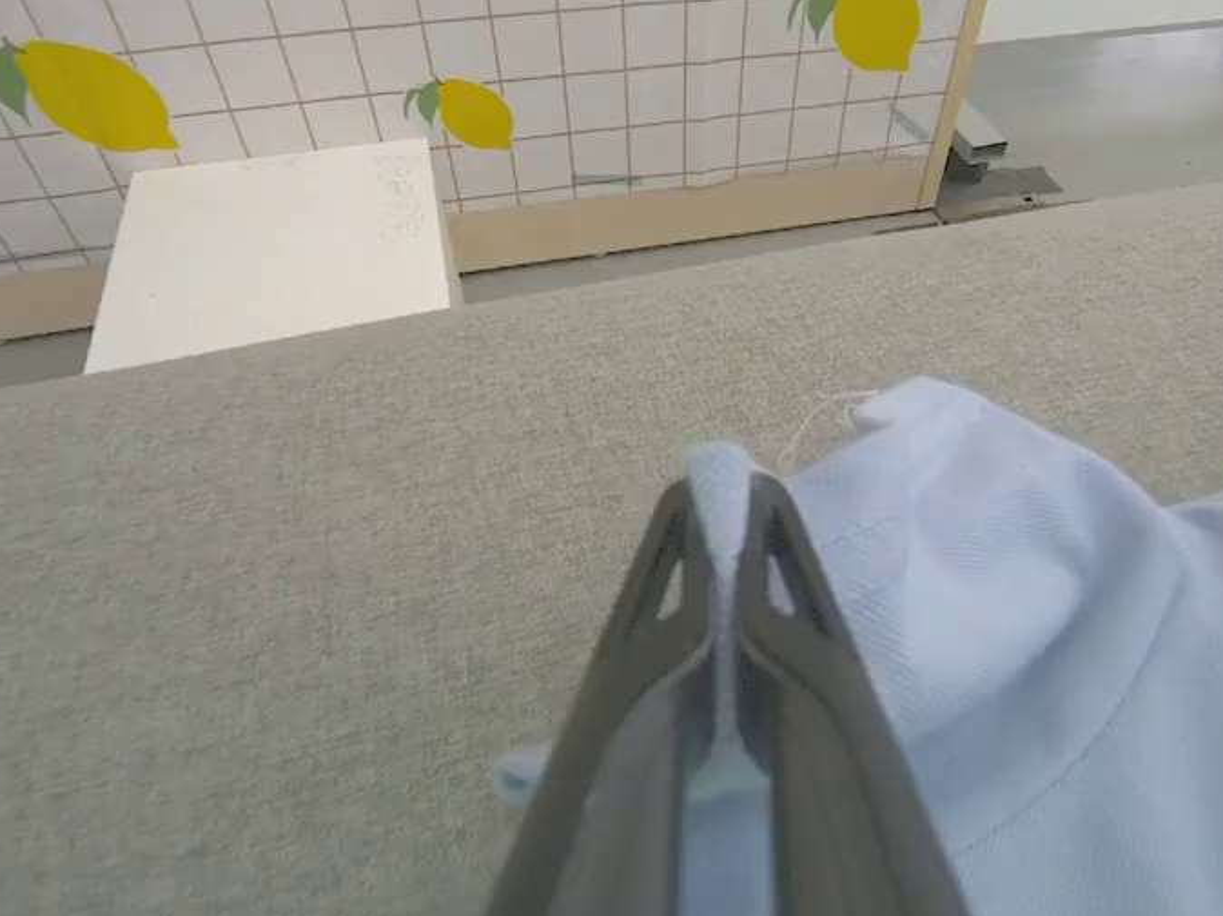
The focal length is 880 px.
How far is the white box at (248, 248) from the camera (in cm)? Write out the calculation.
True size ~ 22.7 cm
Edges: (107, 274), (441, 214)
Apparent size = sqrt((441 - 107)**2 + (274 - 214)**2) = 339 px
Distance = focal length * true size / apparent size = 880 * 22.7 / 339 = 58.9 cm
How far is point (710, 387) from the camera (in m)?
0.233
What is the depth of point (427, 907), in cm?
14.5
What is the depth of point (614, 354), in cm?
24.2
